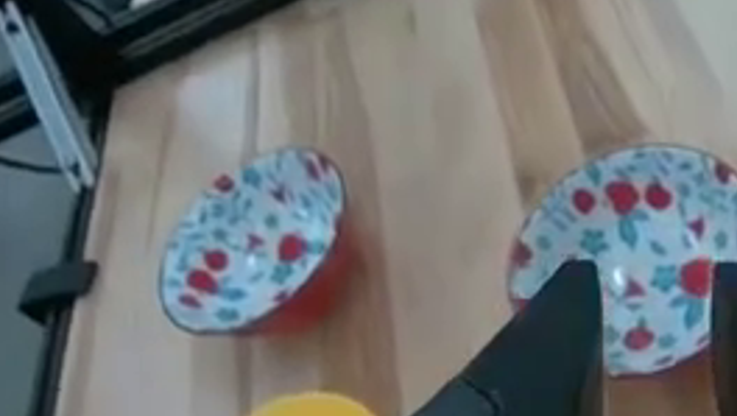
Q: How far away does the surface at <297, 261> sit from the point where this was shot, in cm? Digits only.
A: 57.1
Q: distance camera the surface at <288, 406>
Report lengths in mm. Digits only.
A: 460
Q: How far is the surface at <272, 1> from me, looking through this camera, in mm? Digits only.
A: 765
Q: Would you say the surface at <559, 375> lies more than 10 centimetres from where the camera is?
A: no
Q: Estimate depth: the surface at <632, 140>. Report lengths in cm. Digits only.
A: 50.0
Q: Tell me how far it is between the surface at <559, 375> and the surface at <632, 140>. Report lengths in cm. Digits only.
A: 44.8
